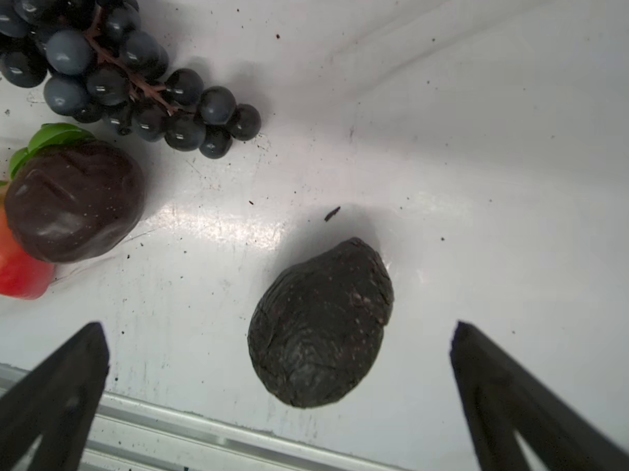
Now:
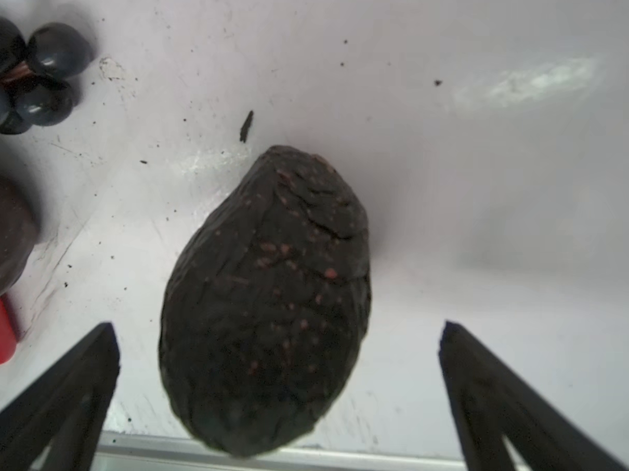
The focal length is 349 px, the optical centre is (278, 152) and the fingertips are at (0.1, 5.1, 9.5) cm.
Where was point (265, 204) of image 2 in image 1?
[361, 274]
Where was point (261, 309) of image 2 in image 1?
[346, 326]
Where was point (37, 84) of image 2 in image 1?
[223, 134]
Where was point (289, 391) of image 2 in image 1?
[347, 374]
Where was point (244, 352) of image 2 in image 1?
[335, 346]
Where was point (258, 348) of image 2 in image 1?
[341, 346]
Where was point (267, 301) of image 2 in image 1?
[350, 323]
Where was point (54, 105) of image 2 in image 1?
[221, 148]
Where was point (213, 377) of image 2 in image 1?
[316, 356]
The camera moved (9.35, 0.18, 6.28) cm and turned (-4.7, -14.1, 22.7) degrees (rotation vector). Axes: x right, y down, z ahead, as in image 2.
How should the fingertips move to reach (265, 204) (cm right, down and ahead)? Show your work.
Same point in image 1: (361, 274)
Lens distortion: small
With the camera's turn undone = (361, 274) rotated by (4.7, 14.1, -22.7) degrees = (495, 192)
Disparity in x = 495 - 265 = 230 px
Pixels from centre = 495 - 278 = 217 px
Depth = (focal length × move right - pixels from centre × move ahead) / disparity = (349 × 9.35 - 217 × 6.28) / 230 = (3263.15 - 1362.76) / 230 = 1900.39 / 230 = 8.3 cm
Right of the camera = (x - centre x) × depth / focal length = (265 - 278) × 8.3 / 349 = -0.3 cm
Down from the camera = (y - centre y) × depth / focal length = (204 - 152) × 8.3 / 349 = 1.2 cm
Offset = (right, down, depth) - fingertips = (-0.3, 1.2, 8.3) - (0.1, 5.1, 9.5) = (-0.4, -3.9, -1.2) cm
Between the fingers? no
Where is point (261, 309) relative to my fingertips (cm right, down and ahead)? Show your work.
Same point in image 1: (346, 326)
Lens distortion: small
With the camera's turn undone = (346, 326) rotated by (4.7, 14.1, -22.7) degrees = (499, 249)
Disparity in x = 499 - 261 = 238 px
Pixels from centre = 499 - 278 = 221 px
Depth = (focal length × move right - pixels from centre × move ahead) / disparity = (349 × 9.35 - 221 × 6.28) / 238 = (3263.15 - 1387.88) / 238 = 1875.27 / 238 = 7.9 cm
Right of the camera ≈ -0.4 cm
Down from the camera ≈ 3.3 cm
Offset = (right, down, depth) - fingertips = (-0.4, 3.3, 7.9) - (0.1, 5.1, 9.5) = (-0.5, -1.8, -1.6) cm
Between the fingers? no
